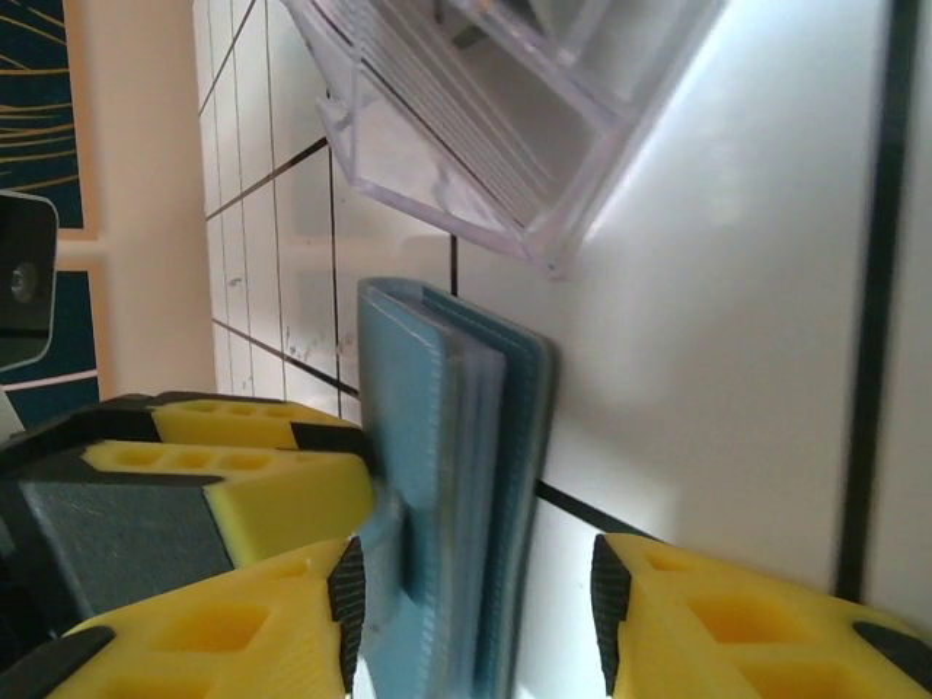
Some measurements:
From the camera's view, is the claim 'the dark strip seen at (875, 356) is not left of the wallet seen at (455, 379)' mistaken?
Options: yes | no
no

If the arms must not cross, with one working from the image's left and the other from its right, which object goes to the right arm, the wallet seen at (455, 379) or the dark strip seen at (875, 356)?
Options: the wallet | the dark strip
the dark strip

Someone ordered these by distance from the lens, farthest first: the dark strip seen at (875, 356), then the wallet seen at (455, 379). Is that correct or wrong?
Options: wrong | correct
wrong

